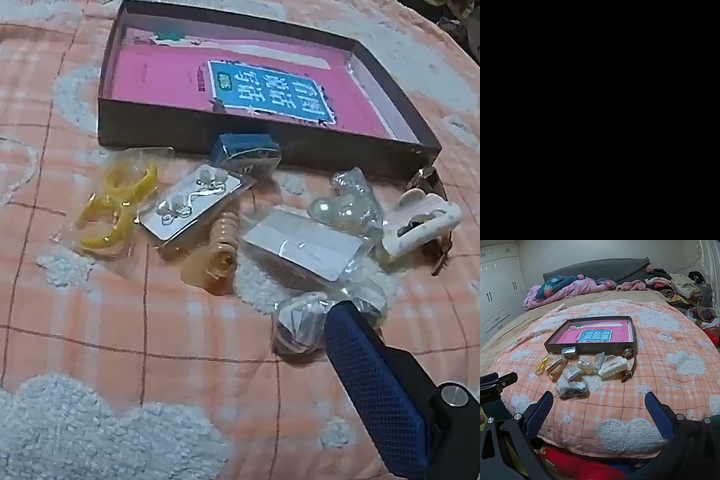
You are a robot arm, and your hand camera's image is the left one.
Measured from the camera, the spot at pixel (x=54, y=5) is 0.421 meters away.
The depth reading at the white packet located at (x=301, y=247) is 0.256 meters.
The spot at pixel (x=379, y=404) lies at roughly 0.089 meters from the camera.
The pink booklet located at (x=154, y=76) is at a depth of 0.362 meters.
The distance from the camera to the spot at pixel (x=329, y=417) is 0.226 meters.
